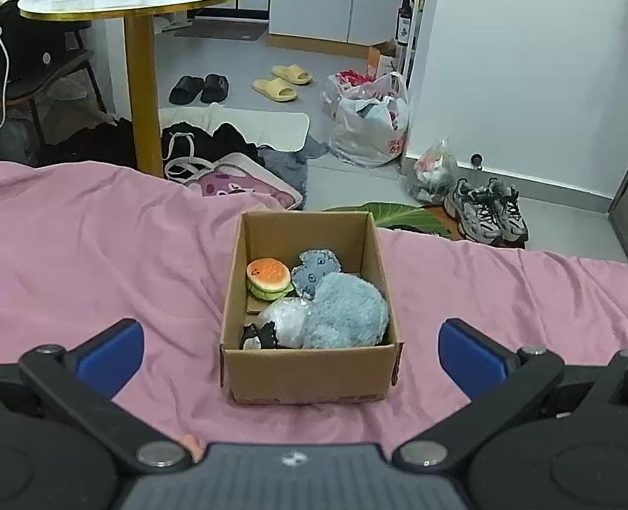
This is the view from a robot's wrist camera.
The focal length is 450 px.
Q: Check which of the surface at (508,415) and the blue plush toy at (341,308) is farther from the camera.
A: the blue plush toy at (341,308)
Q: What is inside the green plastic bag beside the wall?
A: The large plastic bag near the wall is white, not green.
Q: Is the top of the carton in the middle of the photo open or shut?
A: It is open.
Q: Which object, the small black-and-white toy at (259,337) or the pink bedspread at (28,246), has more distance to the camera?
A: the pink bedspread
Q: the depth at the burger-shaped toy at (269,279), in centimeters?
A: around 52.1cm
Q: Along the viewing direction, how far away is the surface at (491,217), in centimeters?
A: around 134.0cm
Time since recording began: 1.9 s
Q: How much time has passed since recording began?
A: 1.9 seconds
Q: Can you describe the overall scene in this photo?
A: A gripper with blue pads faces a pink cloth, on which an item holder made of cardboard contains several small soft-looking items. Behind the cloth is a tiled floor with footwear, plastic bags and a table with a gold-coloured leg.
